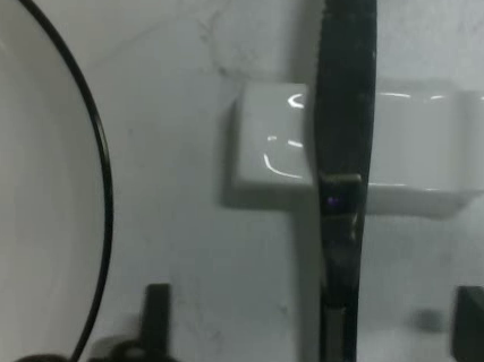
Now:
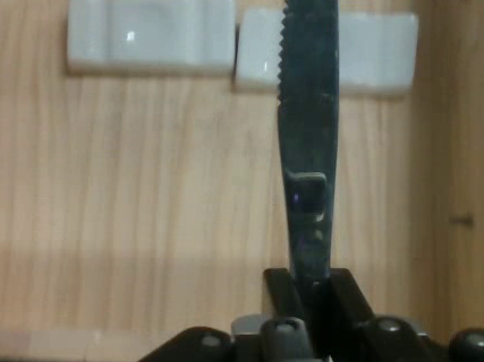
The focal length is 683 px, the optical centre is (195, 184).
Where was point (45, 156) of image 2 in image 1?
out of view
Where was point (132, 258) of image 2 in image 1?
out of view
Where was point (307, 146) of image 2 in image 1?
moved
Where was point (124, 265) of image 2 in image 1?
out of view
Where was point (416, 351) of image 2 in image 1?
on the gripper
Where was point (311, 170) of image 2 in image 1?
moved
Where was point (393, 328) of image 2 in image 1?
on the gripper
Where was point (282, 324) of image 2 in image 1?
on the gripper
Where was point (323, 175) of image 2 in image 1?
moved
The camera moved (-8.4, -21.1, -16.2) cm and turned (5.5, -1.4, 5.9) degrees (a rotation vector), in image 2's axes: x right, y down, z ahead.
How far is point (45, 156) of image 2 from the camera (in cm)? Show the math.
Same point in image 1: out of view, so can't triangulate
Estimated depth ≈ 44.0 cm
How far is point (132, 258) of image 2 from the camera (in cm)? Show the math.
Same point in image 1: out of view, so can't triangulate
Estimated depth ≈ 42.1 cm
